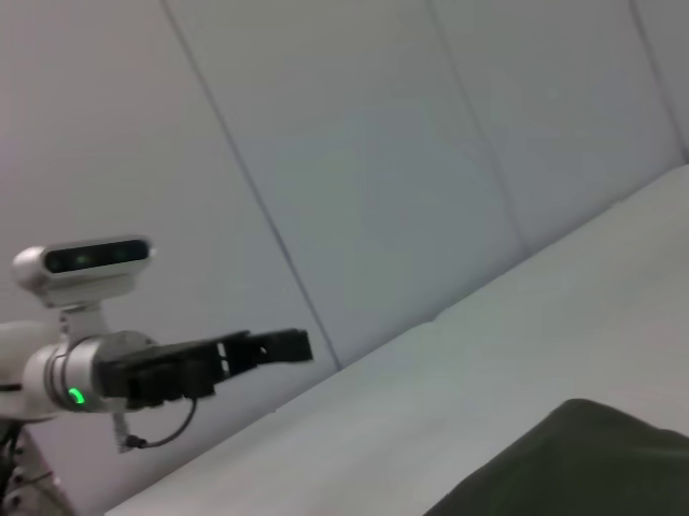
(1) How much distance separates the camera from the surface at (235, 142)?
Solution: The surface at (235, 142) sits about 90.6 centimetres away.
(2) Who is nearer to the camera, the surface at (154, 70) or the surface at (558, 89)?
Solution: Should be the surface at (154, 70).
(3) Can you tell how far the surface at (615, 61) is from the camera?
Solution: It's roughly 113.3 centimetres from the lens.
(4) Of the two, the surface at (663, 303) and the surface at (609, 109), which one is farther back?
Solution: It would be the surface at (609, 109).
(5) Measure how far the surface at (615, 61) and the surface at (663, 303) are from each other.
Solution: About 59.9 centimetres apart.
(6) How far does the camera sit from the surface at (184, 92)?
Solution: The surface at (184, 92) sits about 87.6 centimetres away.
